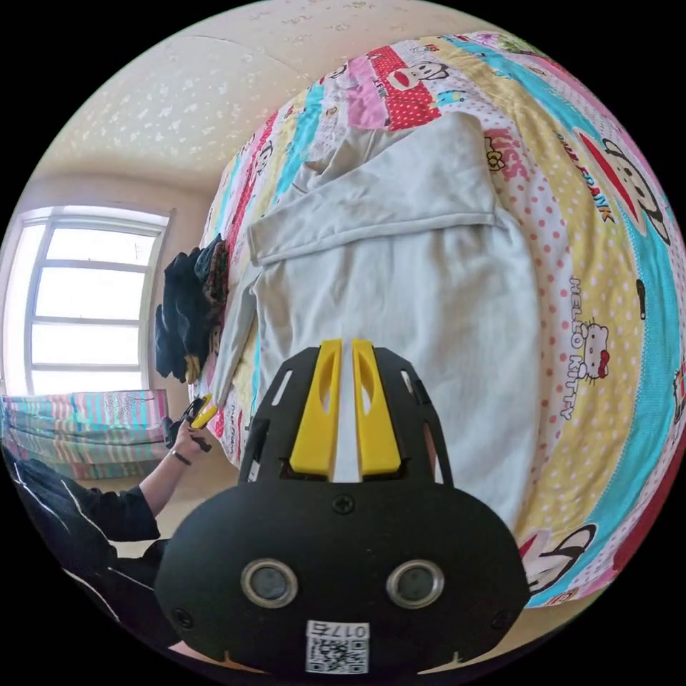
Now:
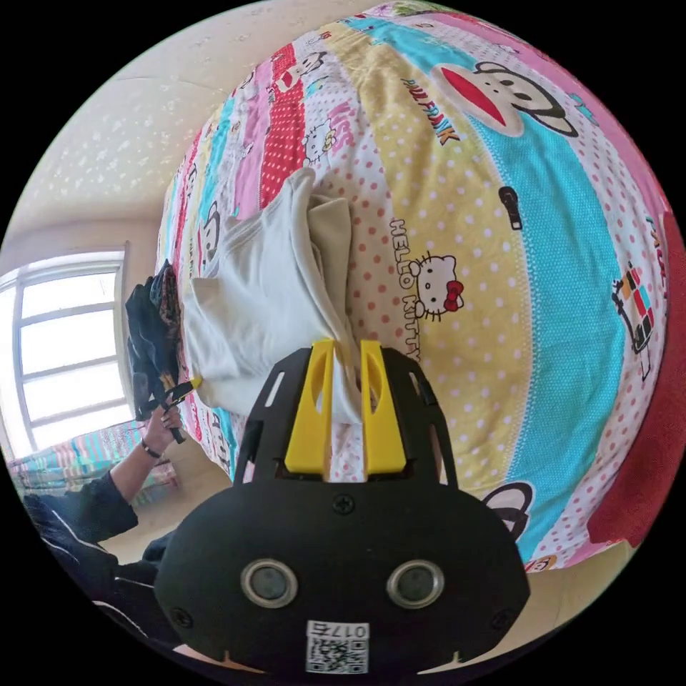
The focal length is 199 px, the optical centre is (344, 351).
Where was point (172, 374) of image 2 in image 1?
[200, 356]
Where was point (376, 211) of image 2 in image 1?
[556, 261]
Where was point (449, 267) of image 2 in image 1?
[604, 337]
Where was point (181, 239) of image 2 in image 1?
[242, 215]
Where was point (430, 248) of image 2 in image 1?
[595, 315]
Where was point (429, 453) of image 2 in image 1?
on the gripper
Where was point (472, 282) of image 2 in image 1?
[614, 355]
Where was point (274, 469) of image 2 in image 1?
on the gripper
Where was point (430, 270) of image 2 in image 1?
[593, 336]
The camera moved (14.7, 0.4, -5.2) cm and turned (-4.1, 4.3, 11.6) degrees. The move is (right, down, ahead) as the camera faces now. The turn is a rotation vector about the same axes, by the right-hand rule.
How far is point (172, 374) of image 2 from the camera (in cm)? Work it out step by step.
Match in image 1: (200, 356)
Lens distortion: too large to triangulate
Depth by eye ≈ 71.4 cm
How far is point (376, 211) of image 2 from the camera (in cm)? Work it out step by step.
Match in image 1: (556, 261)
Lens distortion: too large to triangulate
Depth by eye ≈ 17.1 cm
